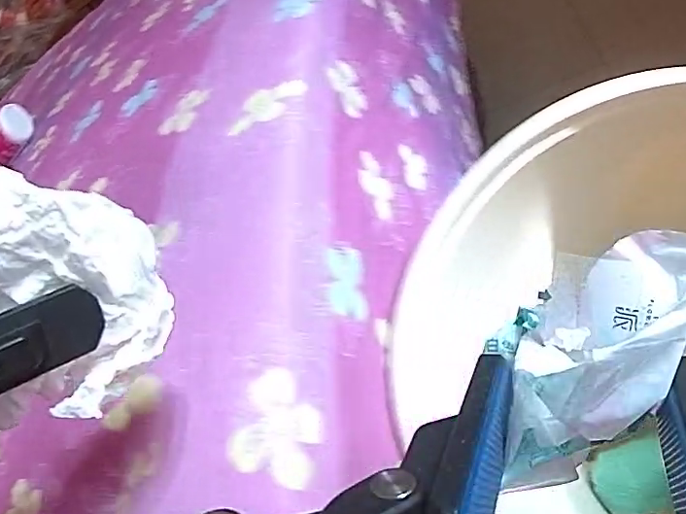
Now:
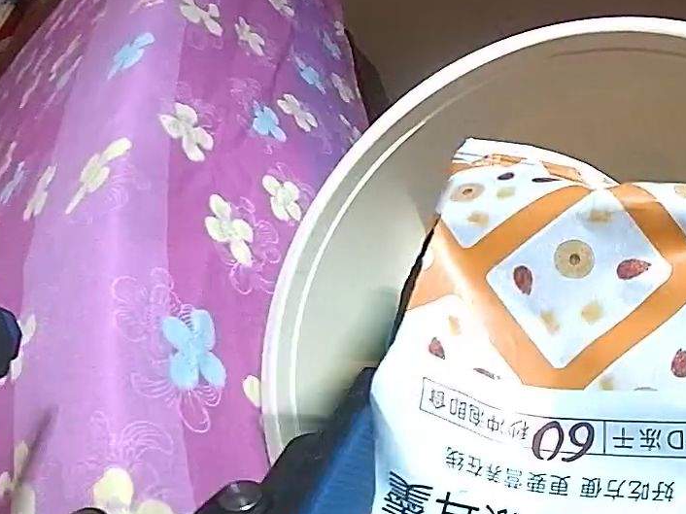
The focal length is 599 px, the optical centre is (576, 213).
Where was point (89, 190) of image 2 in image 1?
[259, 120]
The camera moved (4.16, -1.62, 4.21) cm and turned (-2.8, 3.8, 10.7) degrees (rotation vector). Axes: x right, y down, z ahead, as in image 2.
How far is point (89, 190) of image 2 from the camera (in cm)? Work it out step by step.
In image 1: (259, 120)
Lens distortion: too large to triangulate
Depth by eye ≈ 20.3 cm
